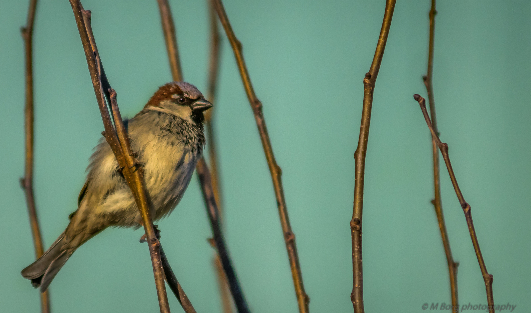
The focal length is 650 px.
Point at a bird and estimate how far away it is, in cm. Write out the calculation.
Location: (161, 166)
Endpoints: (33, 285), (202, 94)
Apparent size = sqrt((202 - 33)^2 + (285 - 94)^2) = 255 px
Actual size ≈ 13.8 cm
Depth = focal length * actual size / apparent size = 650 * 13.8 / 255 = 35.2 cm
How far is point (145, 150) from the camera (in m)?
0.335
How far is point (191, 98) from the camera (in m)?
0.383
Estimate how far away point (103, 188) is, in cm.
34.6
